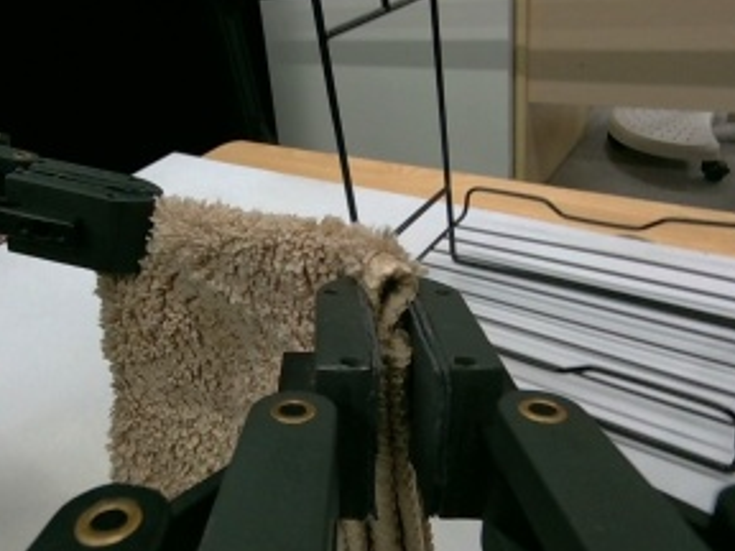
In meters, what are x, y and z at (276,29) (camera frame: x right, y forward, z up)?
(-0.269, 1.634, 0.728)

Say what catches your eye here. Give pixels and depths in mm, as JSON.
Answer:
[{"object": "towel", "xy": [215, 322], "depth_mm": 146}, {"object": "rack", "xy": [623, 322], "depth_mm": 350}]

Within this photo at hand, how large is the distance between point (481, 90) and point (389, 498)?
1542 mm

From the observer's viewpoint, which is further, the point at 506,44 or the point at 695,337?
the point at 506,44

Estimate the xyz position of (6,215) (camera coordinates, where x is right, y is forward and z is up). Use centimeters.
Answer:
(-9.8, 14.4, 1.6)

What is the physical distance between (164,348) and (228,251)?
0.156 ft

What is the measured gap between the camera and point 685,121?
1.807m

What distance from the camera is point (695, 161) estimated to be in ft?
5.803

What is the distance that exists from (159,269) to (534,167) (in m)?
1.633

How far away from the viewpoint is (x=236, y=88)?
162.8cm

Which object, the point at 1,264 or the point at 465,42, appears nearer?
the point at 1,264

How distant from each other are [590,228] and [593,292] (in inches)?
4.56

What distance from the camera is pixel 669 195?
1.635 meters

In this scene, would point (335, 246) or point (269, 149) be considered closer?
point (335, 246)

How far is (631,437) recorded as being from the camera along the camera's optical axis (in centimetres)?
28.1

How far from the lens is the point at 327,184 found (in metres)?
0.577

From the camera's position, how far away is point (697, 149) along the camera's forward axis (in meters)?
1.660

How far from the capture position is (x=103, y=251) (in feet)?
0.504
